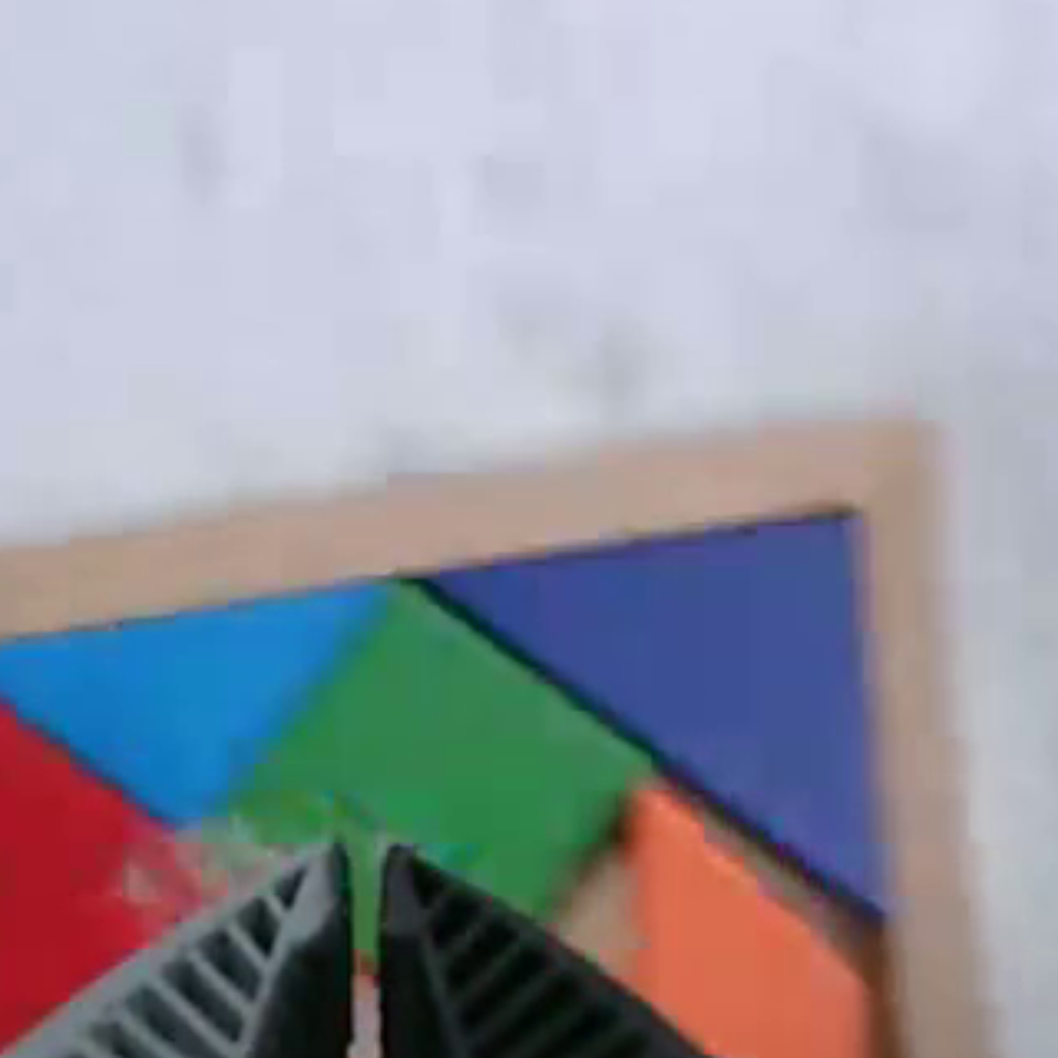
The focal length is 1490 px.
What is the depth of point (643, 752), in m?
0.168
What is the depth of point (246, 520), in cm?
16.1
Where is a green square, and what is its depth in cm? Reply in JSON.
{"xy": [434, 745], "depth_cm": 16.2}
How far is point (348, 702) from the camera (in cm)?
16.2
